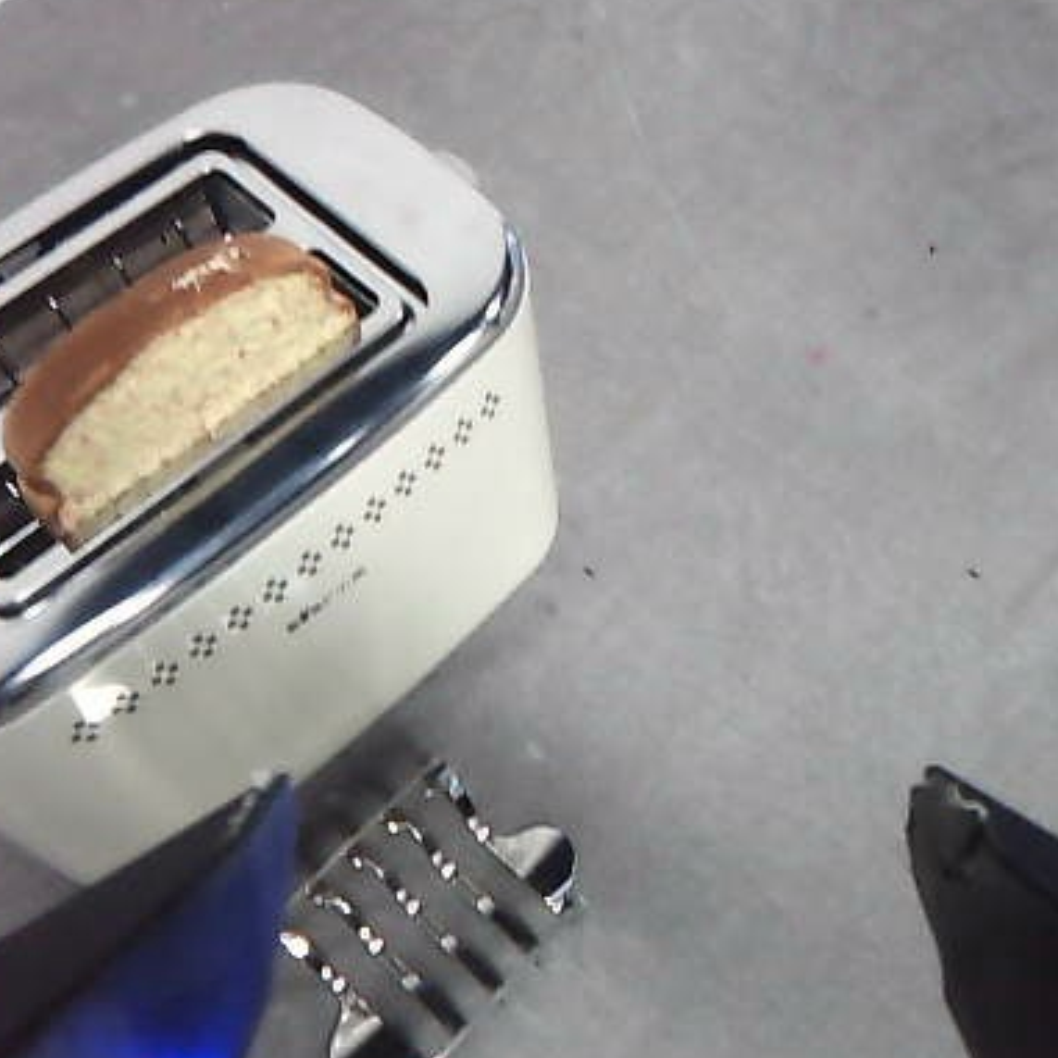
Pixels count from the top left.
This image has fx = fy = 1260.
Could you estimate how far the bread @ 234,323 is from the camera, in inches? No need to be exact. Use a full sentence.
From where the picture was taken, the bread @ 234,323 is about 14 inches away.
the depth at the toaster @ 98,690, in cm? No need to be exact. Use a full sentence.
Relative to the camera, the toaster @ 98,690 sits at a depth of 36 centimeters.
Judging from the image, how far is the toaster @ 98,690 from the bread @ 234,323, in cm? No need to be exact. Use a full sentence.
The distance of the toaster @ 98,690 from the bread @ 234,323 is about 11 centimeters.
